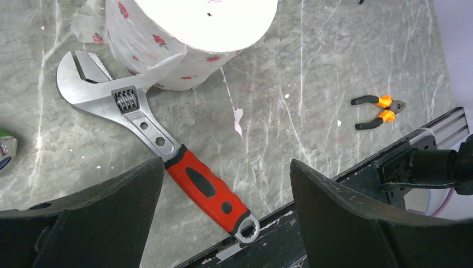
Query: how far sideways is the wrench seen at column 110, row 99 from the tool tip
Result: Left: 0.104 m.
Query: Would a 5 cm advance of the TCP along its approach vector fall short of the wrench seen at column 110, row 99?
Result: Yes.
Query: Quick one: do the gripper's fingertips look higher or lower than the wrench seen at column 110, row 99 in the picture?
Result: Lower.
